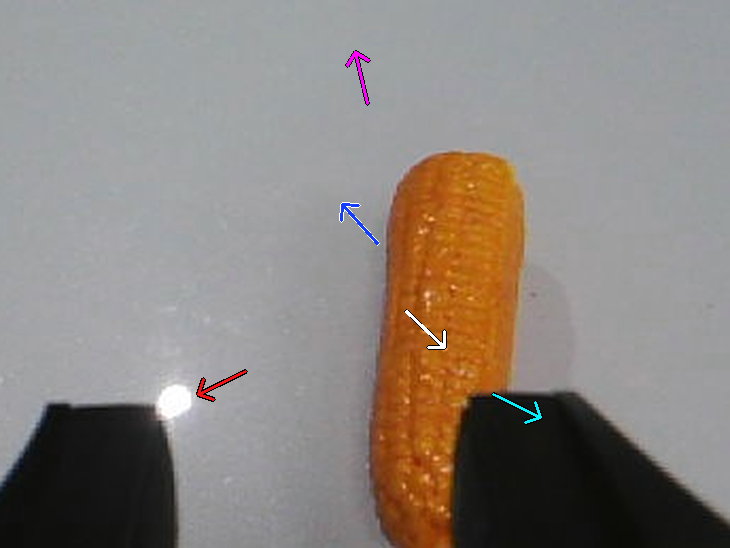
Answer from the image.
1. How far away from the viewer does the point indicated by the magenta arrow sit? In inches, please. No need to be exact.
around 18 inches
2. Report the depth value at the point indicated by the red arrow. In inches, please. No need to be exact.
around 14 inches
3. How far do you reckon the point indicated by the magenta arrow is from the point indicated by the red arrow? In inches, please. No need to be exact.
around 7 inches
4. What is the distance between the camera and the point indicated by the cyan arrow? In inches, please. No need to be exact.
around 4 inches
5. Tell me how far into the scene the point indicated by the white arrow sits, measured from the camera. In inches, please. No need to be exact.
around 12 inches
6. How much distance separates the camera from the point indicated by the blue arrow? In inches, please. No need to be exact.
around 16 inches
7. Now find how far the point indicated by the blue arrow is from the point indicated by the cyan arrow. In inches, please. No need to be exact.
around 11 inches
